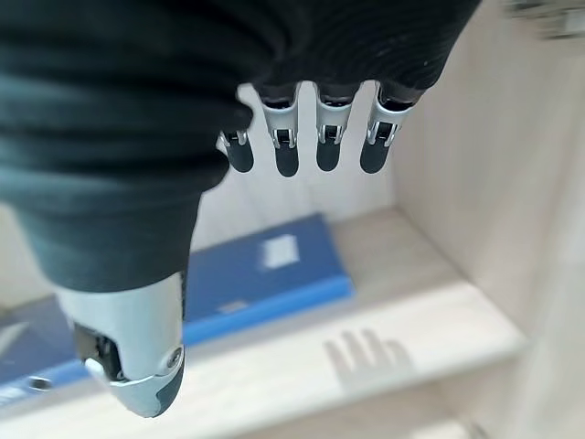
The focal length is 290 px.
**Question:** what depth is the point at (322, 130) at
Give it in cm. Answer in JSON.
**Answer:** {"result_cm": 15.9}

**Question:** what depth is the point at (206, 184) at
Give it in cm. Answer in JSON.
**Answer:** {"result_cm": 6.2}

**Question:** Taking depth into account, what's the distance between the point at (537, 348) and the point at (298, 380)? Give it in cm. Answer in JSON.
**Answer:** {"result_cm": 22.3}

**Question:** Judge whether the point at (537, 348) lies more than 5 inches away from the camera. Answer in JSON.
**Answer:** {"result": true}

